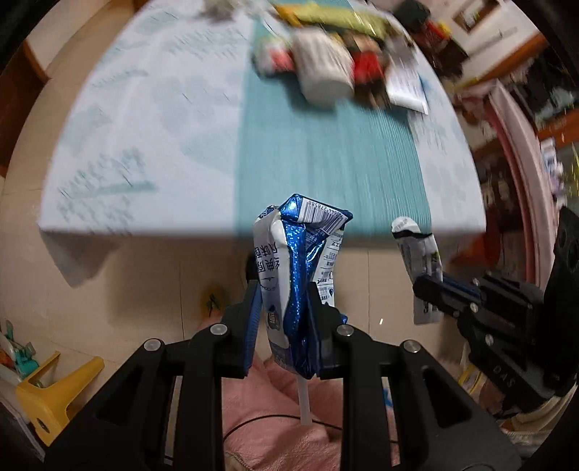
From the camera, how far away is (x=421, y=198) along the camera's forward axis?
0.286m

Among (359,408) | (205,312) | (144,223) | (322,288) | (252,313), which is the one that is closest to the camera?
(359,408)

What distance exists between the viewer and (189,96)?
0.940 ft

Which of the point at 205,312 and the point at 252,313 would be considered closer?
the point at 252,313

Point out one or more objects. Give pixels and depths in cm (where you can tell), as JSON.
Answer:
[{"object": "white straw", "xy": [304, 402]}, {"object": "crushed blue-and-white foil drink carton", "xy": [300, 275], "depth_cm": 11.7}, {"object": "tipped white ribbed cup", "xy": [324, 71], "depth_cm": 25.0}, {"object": "tabletop", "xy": [326, 163], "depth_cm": 27.6}]

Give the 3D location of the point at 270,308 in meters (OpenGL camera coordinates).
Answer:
(-0.008, -0.043, -0.116)

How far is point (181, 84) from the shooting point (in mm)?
294

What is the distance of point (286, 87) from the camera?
0.303 m

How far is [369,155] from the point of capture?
29.1cm

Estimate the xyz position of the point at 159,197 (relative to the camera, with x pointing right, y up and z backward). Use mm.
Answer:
(-151, 38, -236)

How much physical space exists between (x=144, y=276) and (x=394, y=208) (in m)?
0.919

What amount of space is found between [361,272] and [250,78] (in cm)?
87.5

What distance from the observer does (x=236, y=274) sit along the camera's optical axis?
861 mm

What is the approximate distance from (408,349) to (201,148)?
0.289 m

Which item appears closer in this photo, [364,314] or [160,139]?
[160,139]

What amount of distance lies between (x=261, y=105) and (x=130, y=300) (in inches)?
35.88

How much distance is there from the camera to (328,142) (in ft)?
0.940

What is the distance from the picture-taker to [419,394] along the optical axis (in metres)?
0.043
